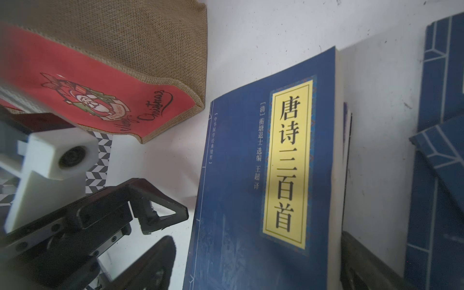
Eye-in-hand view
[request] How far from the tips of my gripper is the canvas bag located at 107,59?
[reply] 20.1 cm away.
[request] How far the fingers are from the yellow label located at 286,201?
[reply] It measures 3.5 cm.
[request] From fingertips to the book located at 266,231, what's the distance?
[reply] That's about 1.6 cm.
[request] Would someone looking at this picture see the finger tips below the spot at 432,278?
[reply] No.
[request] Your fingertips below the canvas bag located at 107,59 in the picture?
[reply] Yes.
